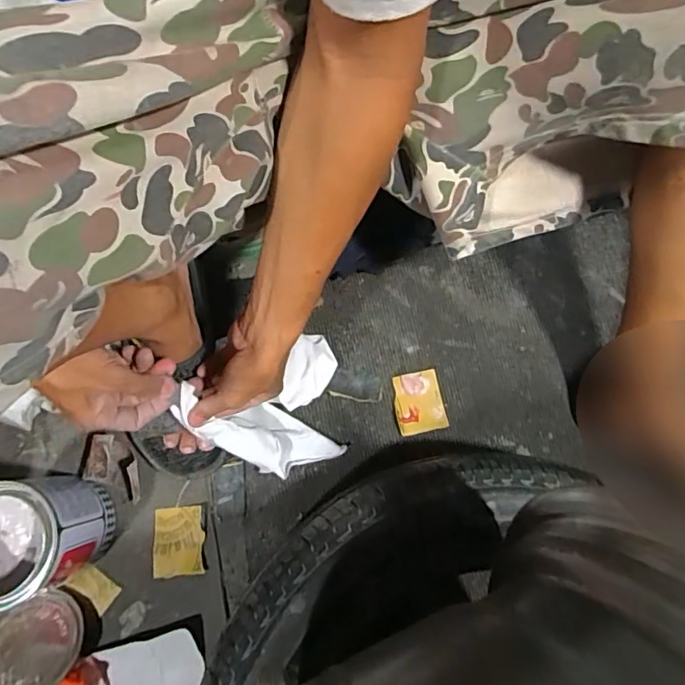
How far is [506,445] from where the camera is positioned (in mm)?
606

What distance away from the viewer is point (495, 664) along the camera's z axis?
34.5 centimetres

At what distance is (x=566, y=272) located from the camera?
0.646 m

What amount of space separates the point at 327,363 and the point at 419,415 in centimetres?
12.4

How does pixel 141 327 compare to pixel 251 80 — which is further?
pixel 141 327

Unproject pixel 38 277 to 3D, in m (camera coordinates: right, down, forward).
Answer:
(-0.132, -0.028, 0.222)

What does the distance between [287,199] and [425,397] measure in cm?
33.1

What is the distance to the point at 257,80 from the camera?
0.309 meters

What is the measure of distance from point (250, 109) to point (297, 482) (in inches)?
15.83

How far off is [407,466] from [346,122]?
31.4 centimetres

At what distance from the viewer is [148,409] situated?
496 mm

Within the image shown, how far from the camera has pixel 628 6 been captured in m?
0.294

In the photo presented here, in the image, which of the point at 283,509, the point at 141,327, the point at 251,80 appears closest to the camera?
the point at 251,80

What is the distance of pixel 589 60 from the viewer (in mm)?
317

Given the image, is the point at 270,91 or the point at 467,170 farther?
the point at 467,170

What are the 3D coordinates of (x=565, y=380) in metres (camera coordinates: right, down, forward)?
(0.267, 0.045, 0.616)

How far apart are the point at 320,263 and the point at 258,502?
0.314 m

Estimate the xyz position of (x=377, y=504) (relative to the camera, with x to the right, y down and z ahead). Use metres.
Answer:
(0.030, 0.139, 0.452)

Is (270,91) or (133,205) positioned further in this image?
(270,91)

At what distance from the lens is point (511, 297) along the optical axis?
638 mm

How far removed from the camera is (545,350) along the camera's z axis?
2.048ft

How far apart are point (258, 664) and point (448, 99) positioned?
44.8 cm

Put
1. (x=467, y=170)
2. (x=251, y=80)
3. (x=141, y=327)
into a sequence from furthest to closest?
1. (x=141, y=327)
2. (x=467, y=170)
3. (x=251, y=80)
